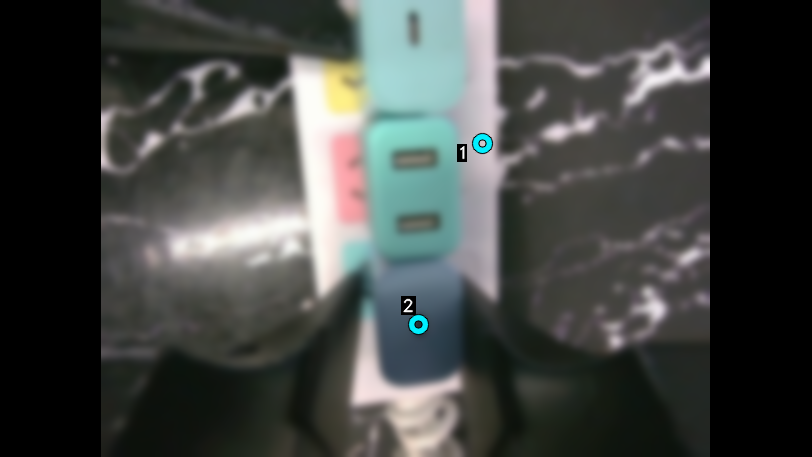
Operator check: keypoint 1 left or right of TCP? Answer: right
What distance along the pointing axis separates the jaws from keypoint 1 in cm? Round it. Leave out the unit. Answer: 4
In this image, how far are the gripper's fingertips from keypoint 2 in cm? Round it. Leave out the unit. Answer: 3
